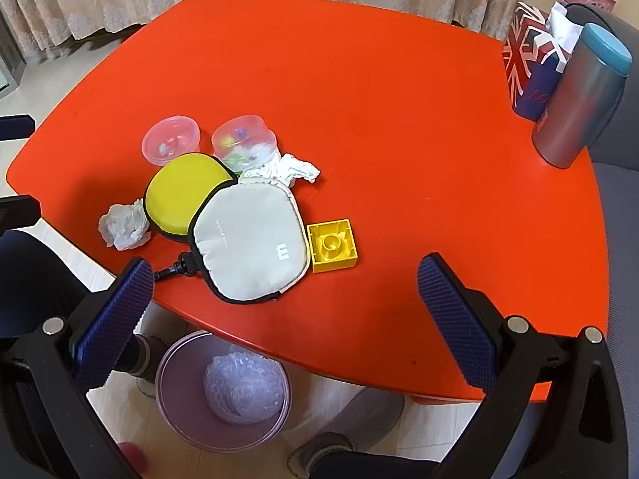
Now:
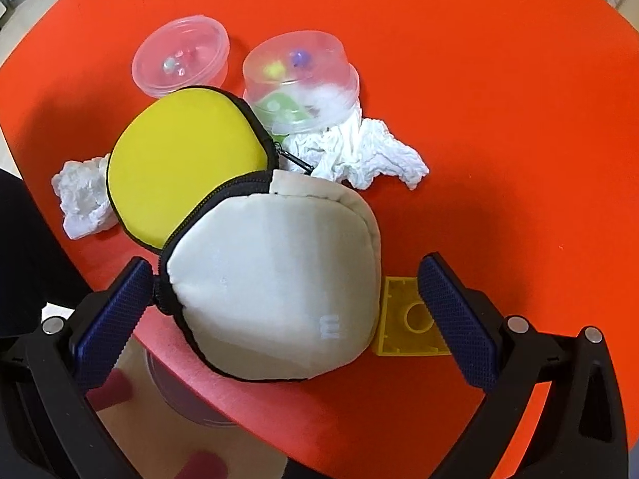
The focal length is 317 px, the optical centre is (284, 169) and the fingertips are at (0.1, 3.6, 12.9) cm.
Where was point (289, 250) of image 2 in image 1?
[253, 212]
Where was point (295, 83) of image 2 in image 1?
[240, 146]
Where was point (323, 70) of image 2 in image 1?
[254, 136]
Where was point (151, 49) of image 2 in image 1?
[150, 139]
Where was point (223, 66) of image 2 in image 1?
[197, 147]
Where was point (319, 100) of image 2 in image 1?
[255, 152]
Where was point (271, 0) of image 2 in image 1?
[217, 101]
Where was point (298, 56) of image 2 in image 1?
[239, 131]
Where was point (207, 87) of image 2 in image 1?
[194, 152]
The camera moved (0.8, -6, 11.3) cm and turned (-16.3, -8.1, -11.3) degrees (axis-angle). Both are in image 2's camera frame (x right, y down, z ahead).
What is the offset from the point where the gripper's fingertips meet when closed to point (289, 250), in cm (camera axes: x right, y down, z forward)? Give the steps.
Same point in image 1: (253, 212)
Lens distortion: small
With the camera's turn undone = (253, 212) rotated by (16.3, 8.1, 11.3) degrees = (299, 119)
Parallax in y = 119 − 250 = -131 px
Pixels from centre = 119 − 169 = -50 px
Depth = (focal length × move down − pixels from centre × move ahead) ÷ parallax = (317 × (-6) − (-50) × 11.3) ÷ (-131) = (-1902 − (-565)) ÷ (-131) = -1337 ÷ (-131) = 10.2 cm
Right of the camera = (x − centre x) × depth ÷ focal length = (289 − 284) × 10.2 ÷ 317 = 0.2 cm
Down from the camera = (y − centre y) × depth ÷ focal length = (250 − 169) × 10.2 ÷ 317 = 2.6 cm
From the fingertips = (right, down, depth) − fingertips = (0.2, 2.6, 10.2) − (0.1, 3.6, 12.9) = (0.1, -1.0, -2.7) cm
Between the fingers? maybe
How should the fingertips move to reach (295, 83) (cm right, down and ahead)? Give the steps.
Same point in image 1: (240, 146)
Lens distortion: small
With the camera's turn undone = (240, 146) rotated by (16.3, 8.1, 11.3) degrees = (299, 48)
Parallax in y = 48 − 83 = -35 px
Pixels from centre = 48 − 169 = -121 px
Depth = (focal length × move down − pixels from centre × move ahead) ÷ parallax = (317 × (-6) − (-121) × 11.3) ÷ (-35) = (-1902 − (-1367.3)) ÷ (-35) = -534.7 ÷ (-35) = 15.3 cm
Right of the camera = (x − centre x) × depth ÷ focal length = (295 − 284) × 15.3 ÷ 317 = 0.5 cm
Down from the camera = (y − centre y) × depth ÷ focal length = (83 − 169) × 15.3 ÷ 317 = -4.2 cm
From the fingertips = (right, down, depth) − fingertips = (0.5, -4.2, 15.3) − (0.1, 3.6, 12.9) = (0.4, -7.8, 2.4) cm
Between the fingers? no
